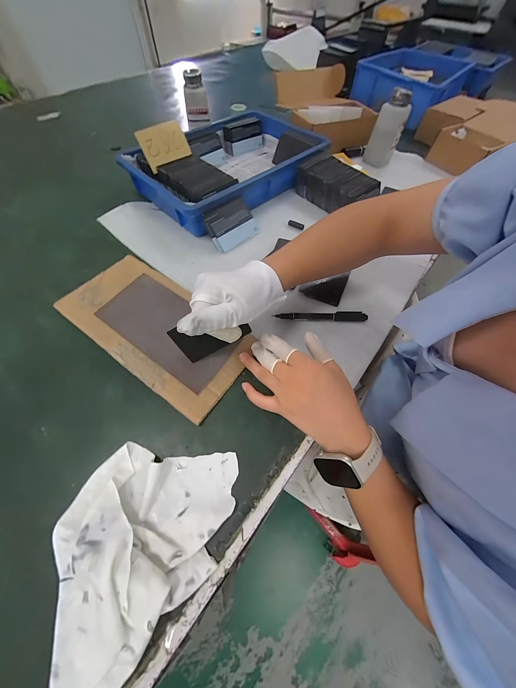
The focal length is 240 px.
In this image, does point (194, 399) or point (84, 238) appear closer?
point (194, 399)

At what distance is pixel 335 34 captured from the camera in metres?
0.941

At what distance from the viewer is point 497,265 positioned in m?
0.206

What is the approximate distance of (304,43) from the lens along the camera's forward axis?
2.985 feet

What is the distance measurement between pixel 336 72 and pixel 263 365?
81.1 cm

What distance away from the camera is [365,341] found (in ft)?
1.077

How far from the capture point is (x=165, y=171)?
0.435 meters

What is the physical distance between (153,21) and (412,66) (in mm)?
1520

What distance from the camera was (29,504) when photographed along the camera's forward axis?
8.91 inches

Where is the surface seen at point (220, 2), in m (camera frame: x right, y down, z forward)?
(-0.234, -2.157, 1.491)

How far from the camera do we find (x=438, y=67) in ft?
2.427

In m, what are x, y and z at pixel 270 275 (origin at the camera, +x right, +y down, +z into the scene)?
(0.014, -0.075, 0.259)

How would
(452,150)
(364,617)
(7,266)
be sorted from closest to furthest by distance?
(7,266) → (452,150) → (364,617)

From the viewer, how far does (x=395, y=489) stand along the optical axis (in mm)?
239

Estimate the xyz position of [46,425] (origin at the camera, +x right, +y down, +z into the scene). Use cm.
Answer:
(-23.9, 9.2, 26.7)

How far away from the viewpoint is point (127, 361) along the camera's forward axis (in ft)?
0.967

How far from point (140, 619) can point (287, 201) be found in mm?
607

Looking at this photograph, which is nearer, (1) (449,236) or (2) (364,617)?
(1) (449,236)

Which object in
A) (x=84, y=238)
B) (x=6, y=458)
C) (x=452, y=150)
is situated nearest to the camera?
(x=6, y=458)

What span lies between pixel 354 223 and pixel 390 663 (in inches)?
45.59

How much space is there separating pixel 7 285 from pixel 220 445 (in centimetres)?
39.3

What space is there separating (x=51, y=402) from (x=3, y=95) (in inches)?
63.13

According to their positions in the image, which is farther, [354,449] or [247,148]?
[247,148]
